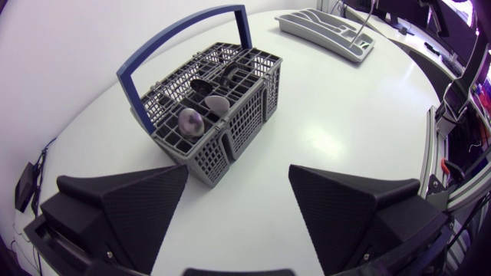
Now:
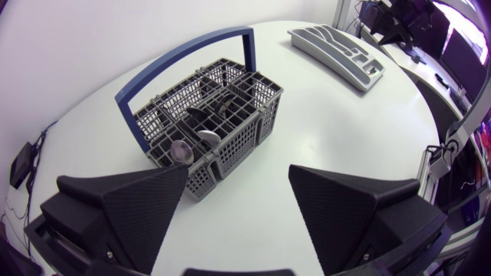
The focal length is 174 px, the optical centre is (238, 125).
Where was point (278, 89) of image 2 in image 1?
[277, 59]
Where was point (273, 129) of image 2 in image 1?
[277, 107]
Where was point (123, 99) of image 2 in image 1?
[126, 71]
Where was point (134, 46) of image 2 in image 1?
[126, 51]
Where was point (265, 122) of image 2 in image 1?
[269, 94]
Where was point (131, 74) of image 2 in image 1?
hidden
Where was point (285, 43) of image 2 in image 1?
[273, 29]
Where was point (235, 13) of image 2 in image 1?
hidden
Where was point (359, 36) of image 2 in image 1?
[344, 17]
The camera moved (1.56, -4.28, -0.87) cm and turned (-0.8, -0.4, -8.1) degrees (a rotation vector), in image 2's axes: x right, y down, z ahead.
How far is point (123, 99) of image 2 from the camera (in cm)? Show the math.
Same point in image 1: (126, 71)
Lens distortion: too large to triangulate
Estimated depth ≈ 14.8 cm
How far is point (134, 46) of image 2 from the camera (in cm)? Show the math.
Same point in image 1: (126, 51)
Lens distortion: too large to triangulate
Estimated depth ≈ 50.4 cm
